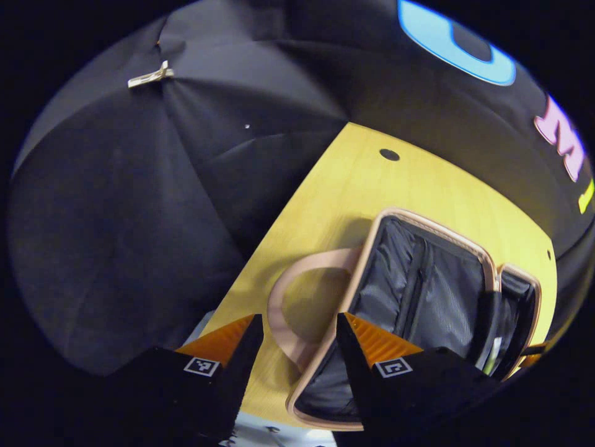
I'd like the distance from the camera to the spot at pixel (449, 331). 16.6 cm.
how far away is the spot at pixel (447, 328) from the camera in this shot 16.9 cm.
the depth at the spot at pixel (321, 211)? 33.4 cm.
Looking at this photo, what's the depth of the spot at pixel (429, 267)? 21.6 cm.
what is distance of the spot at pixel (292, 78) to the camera 35.0 cm.
